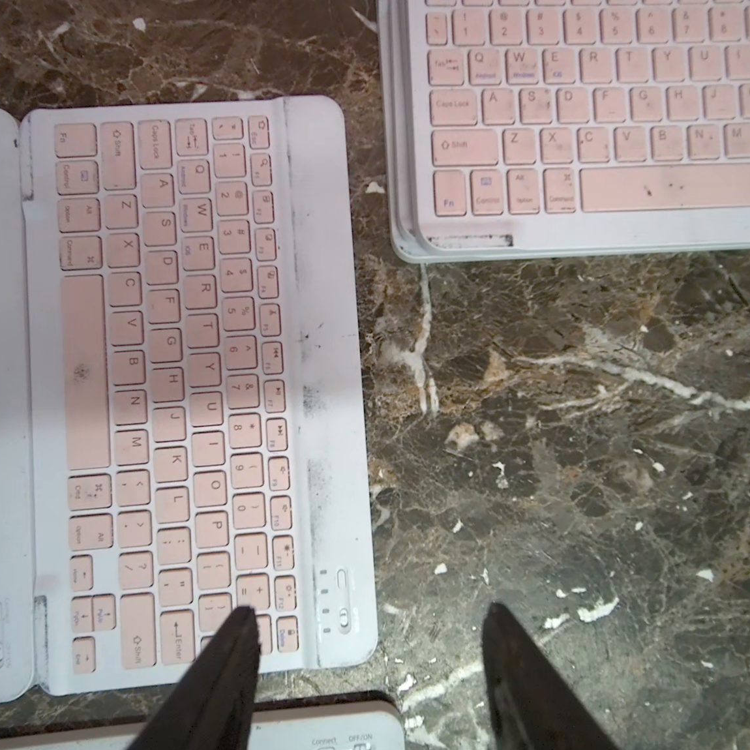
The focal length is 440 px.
Input: the Shift key located at column 462, row 148 relative to the jaws, all three axes please
Roughly is fine.
Output: 4cm right, 9cm up, 17cm forward
